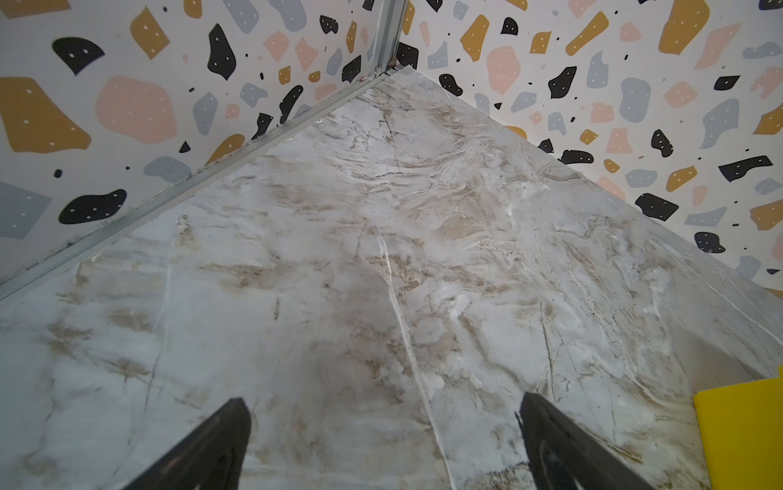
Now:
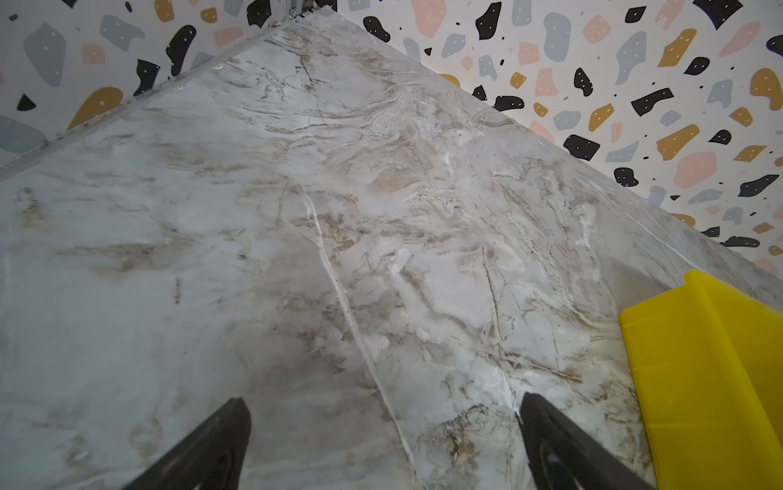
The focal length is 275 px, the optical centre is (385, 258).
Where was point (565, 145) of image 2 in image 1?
[637, 203]
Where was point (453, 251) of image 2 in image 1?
[510, 303]
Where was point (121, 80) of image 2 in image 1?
[245, 128]
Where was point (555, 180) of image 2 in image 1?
[624, 240]
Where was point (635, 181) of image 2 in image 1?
[721, 248]
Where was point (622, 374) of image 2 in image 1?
[692, 464]
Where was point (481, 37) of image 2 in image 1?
[553, 96]
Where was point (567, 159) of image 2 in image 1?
[638, 218]
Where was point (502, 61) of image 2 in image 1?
[573, 119]
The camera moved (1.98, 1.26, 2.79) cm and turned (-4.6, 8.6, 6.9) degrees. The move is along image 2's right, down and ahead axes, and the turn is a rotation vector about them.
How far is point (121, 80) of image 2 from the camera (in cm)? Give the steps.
Same point in image 1: (245, 128)
Lens distortion: small, but non-square pixels can throw off triangulation
Depth: about 27.2 cm
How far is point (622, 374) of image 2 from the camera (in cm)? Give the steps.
Same point in image 1: (692, 464)
Lens distortion: small, but non-square pixels can throw off triangulation
Depth: about 26.0 cm
